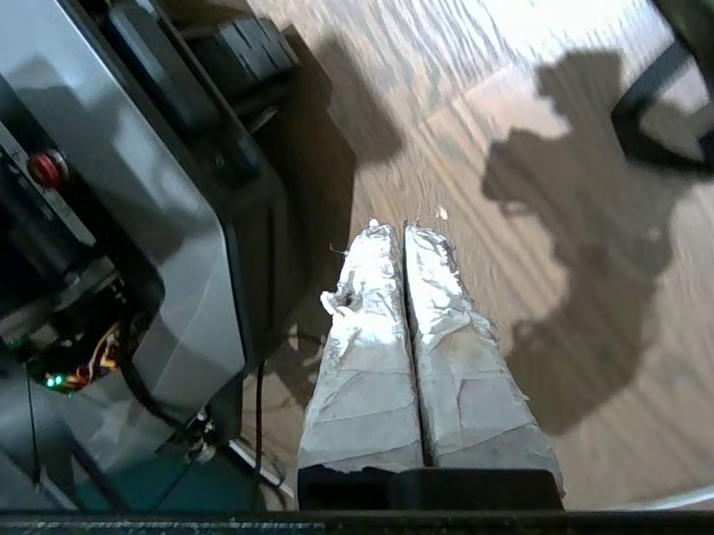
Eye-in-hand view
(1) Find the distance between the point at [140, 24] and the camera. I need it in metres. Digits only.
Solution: 0.331
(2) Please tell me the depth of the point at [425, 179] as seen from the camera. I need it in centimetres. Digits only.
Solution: 53.2
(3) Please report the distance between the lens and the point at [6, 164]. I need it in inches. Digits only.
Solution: 14.1
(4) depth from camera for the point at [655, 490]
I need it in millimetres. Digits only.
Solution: 598
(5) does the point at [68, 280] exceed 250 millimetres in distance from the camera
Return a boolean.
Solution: True
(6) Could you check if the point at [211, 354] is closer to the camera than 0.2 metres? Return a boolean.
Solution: False
